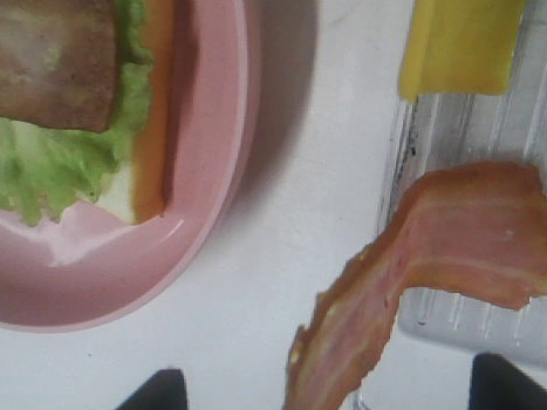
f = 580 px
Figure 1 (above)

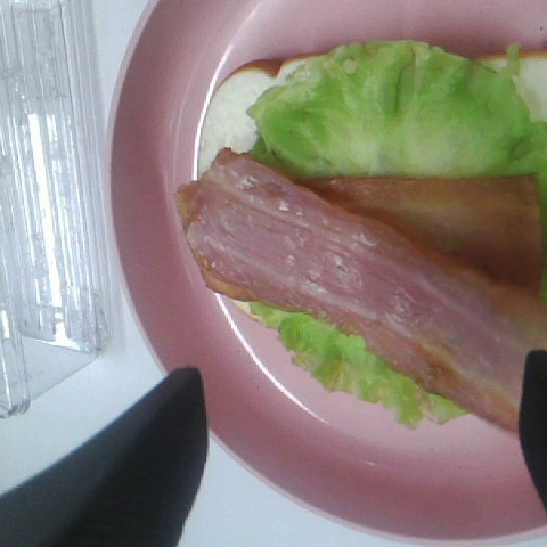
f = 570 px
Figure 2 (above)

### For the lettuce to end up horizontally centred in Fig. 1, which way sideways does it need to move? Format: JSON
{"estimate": "right"}

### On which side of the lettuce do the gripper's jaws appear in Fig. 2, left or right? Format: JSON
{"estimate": "left"}

